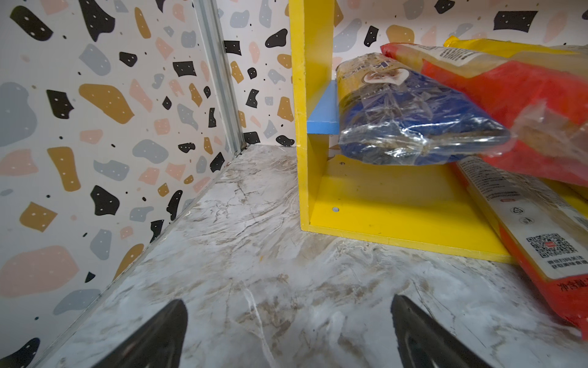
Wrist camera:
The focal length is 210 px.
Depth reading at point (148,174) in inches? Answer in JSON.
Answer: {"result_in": 14}
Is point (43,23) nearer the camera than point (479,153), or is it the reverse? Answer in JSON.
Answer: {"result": "point (479,153)"}
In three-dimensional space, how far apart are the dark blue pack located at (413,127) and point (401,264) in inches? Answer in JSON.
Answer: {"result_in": 7}
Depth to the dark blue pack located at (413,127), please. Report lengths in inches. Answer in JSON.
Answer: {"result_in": 4}
